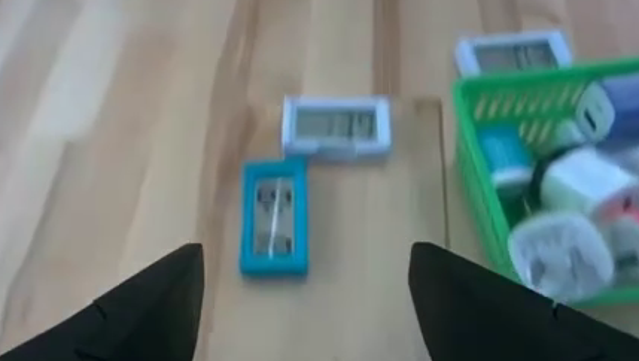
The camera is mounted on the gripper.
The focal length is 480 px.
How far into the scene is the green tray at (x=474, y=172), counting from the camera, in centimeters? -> It's about 23.1 centimeters away.
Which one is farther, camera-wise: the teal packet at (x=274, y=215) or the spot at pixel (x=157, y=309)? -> Probably the teal packet at (x=274, y=215).
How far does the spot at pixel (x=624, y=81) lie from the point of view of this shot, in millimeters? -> 244 millimeters or so.
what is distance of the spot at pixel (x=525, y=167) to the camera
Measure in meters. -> Somewhere near 0.246 meters.
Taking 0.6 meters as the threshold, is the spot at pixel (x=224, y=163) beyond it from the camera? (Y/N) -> N
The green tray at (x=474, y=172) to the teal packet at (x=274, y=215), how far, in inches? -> It's about 3.9 inches.
